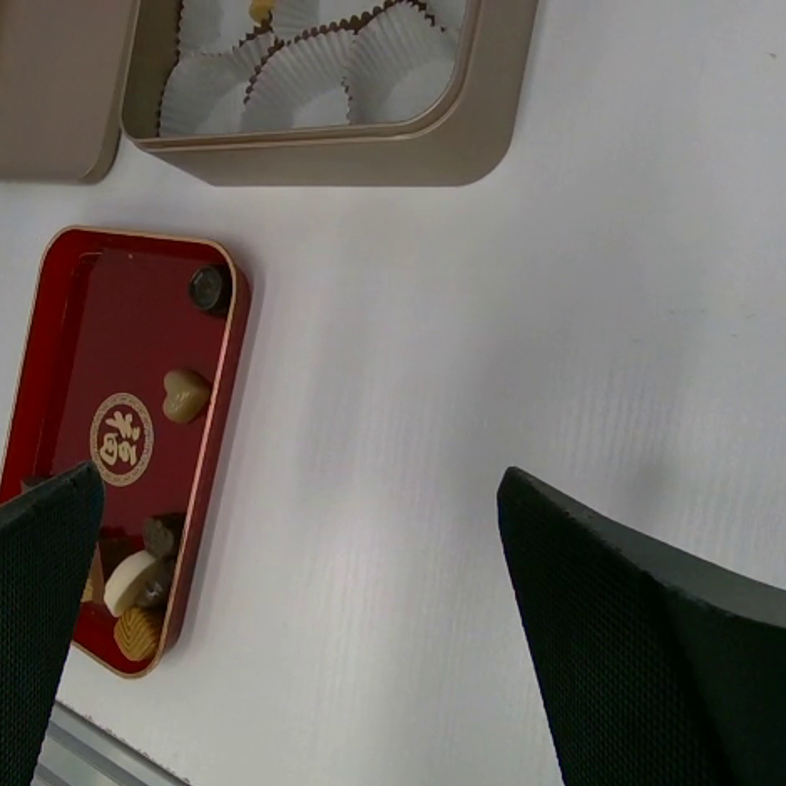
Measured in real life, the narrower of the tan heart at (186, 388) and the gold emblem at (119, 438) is the tan heart.
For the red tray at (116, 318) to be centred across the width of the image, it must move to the right.
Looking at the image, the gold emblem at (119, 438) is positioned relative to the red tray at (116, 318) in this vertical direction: down.
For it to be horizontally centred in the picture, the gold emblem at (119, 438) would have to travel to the right.
